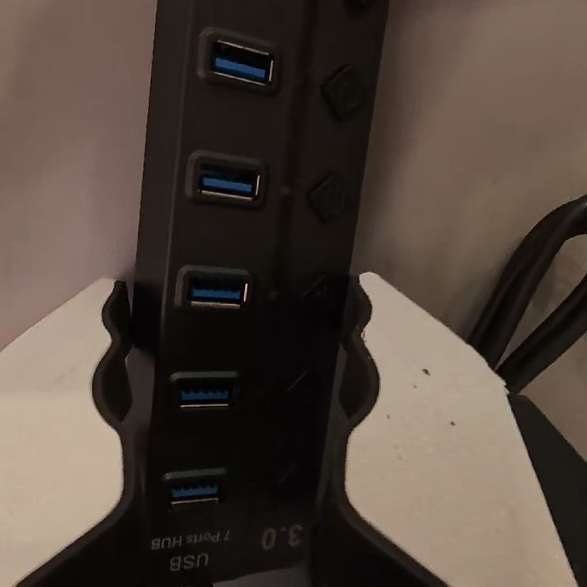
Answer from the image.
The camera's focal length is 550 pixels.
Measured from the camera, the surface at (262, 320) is twelve centimetres away.
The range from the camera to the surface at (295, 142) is twelve centimetres.
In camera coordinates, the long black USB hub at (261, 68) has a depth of eleven centimetres.
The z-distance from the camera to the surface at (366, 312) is eleven centimetres.
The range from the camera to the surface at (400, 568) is six centimetres.
